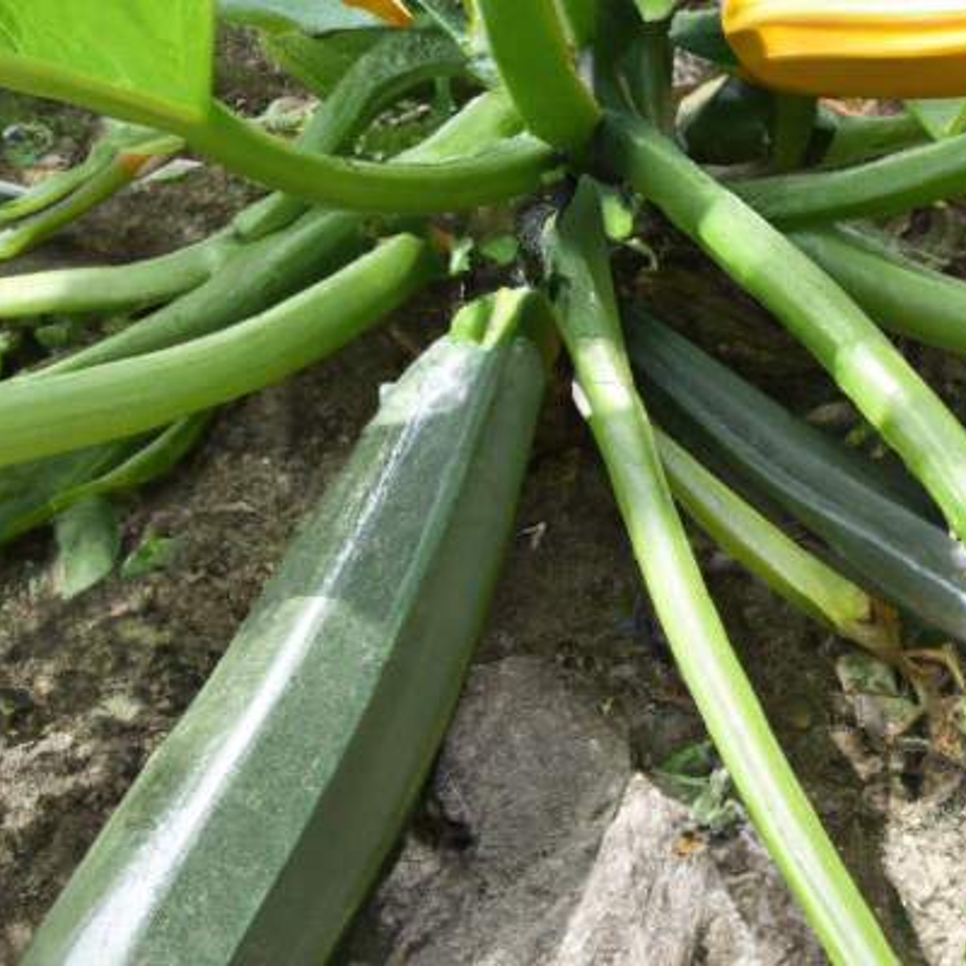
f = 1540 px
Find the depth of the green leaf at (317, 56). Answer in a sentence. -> The camera is separated from the green leaf at (317, 56) by 68.5 centimeters.
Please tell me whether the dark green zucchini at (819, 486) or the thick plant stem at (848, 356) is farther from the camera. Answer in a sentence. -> Between the thick plant stem at (848, 356) and the dark green zucchini at (819, 486), the one that lies farther from the camera is the dark green zucchini.
